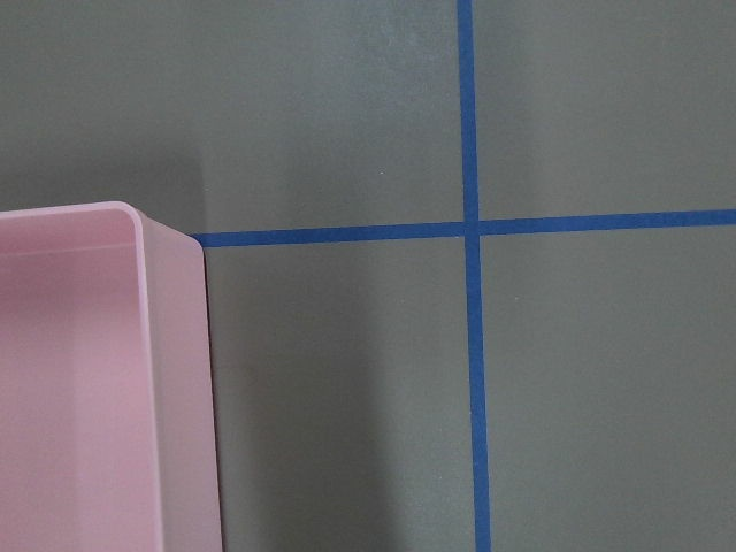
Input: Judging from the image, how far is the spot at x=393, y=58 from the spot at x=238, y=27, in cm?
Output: Around 11.4 cm.
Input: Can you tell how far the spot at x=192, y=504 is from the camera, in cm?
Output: Somewhere near 31.9 cm.
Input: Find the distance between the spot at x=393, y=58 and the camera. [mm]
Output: It's roughly 370 mm from the lens.
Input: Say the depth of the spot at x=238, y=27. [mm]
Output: Looks like 380 mm.
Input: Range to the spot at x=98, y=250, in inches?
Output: About 15.1 in from the camera.
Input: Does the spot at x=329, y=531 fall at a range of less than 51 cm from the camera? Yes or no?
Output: yes
